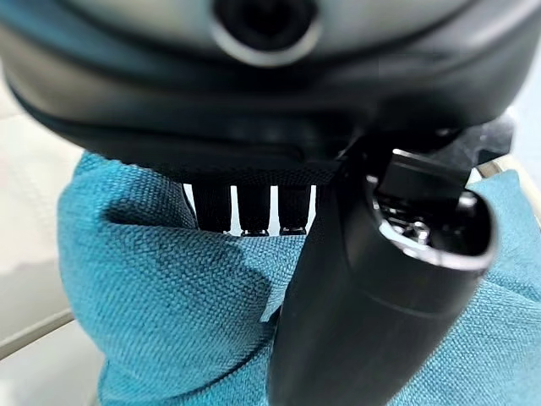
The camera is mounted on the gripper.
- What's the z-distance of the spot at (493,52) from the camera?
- ~4.4 centimetres
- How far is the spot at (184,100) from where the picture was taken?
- ~5.3 centimetres
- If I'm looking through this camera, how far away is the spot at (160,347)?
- ~7.4 centimetres
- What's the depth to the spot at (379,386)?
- ~7.3 centimetres
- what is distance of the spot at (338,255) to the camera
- ~6.4 centimetres
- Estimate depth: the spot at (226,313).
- ~7.6 centimetres
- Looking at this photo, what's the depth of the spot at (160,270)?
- ~7.2 centimetres
